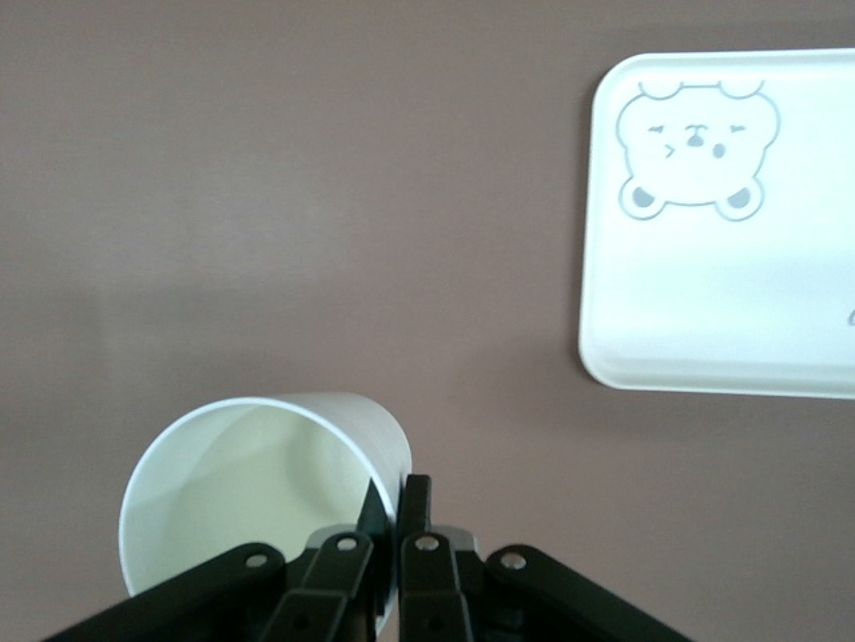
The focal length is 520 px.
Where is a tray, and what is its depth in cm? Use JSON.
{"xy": [719, 268], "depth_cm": 35.2}
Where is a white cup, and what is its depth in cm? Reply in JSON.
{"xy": [250, 468], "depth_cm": 18.6}
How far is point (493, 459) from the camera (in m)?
0.394
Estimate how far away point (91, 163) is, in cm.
39.8
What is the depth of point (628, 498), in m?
0.385
